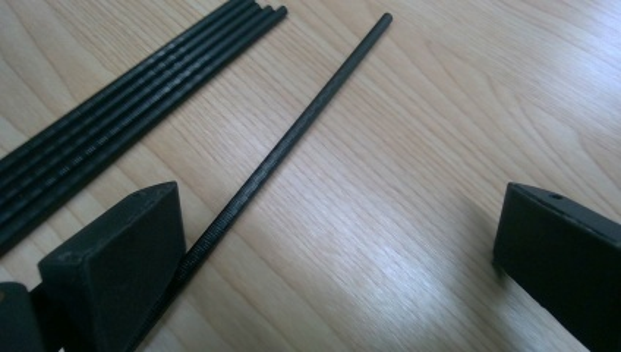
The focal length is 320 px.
In terms of depth, which comes first from the camera: the surface at [475, 71] or the surface at [25, 267]?
(A) the surface at [475, 71]
(B) the surface at [25, 267]

B

Where along the depth axis is the surface at [583, 264], counting from the camera?
(A) 6.1cm
(B) 10.9cm

A

is the surface at [460, 141] further away than 6.6cm from cam
(A) No
(B) Yes

B

Which of the surface at [593, 44] and the surface at [425, 188] is at the greater distance from the camera?
(A) the surface at [593, 44]
(B) the surface at [425, 188]

A

depth from camera for the surface at [530, 27]
(A) 40.0cm
(B) 70.0cm
(C) 22.8cm
(D) 13.0cm

D

How far does the surface at [25, 267] sit from the surface at [530, 27]?
(A) 20.0cm
(B) 9.6cm

A

